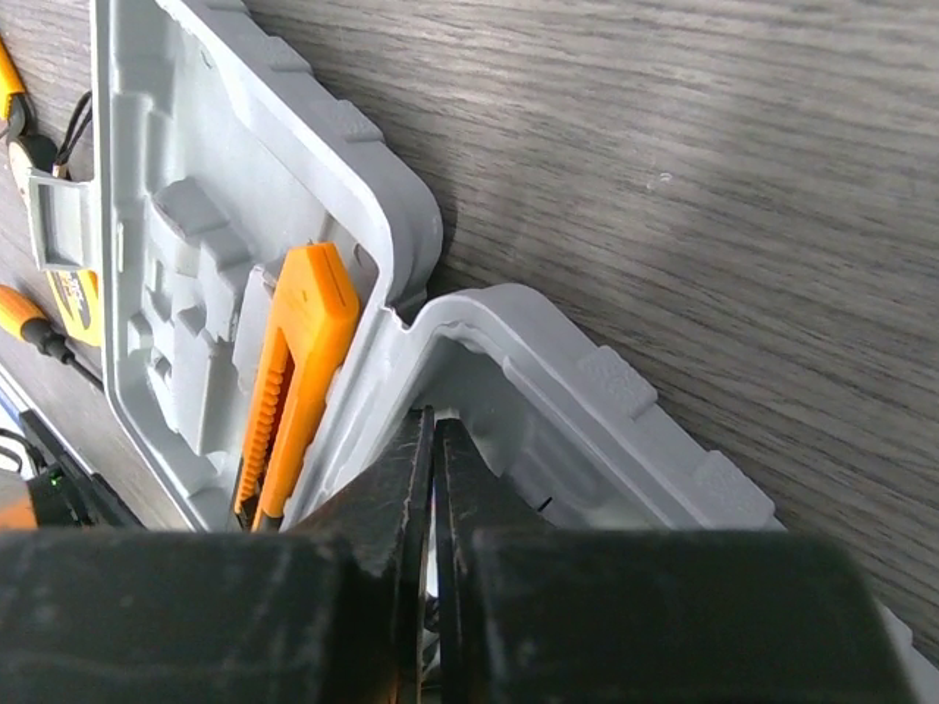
<question>If the two were slid sideways, each keeping its distance from the camera, until they overlapped in the picture, which of the screwdriver at (12, 308) or the orange utility knife at (314, 311) would be partly hidden?</question>
<answer>the screwdriver</answer>
<question>If a crop box centered on the screwdriver at (12, 308) were slid until it was centered on the orange utility knife at (314, 311), would it slide right or left?</question>
<answer>right</answer>
<question>Which way, left or right, would I slide the gripper in a photo edit to move it away from the screwdriver at (12, 308)?</question>
<answer>right</answer>
<question>Suppose a robot drags the orange utility knife at (314, 311) a little to the left. Relative to the image, is that away from the centre or toward the centre?</question>
<answer>away from the centre</answer>
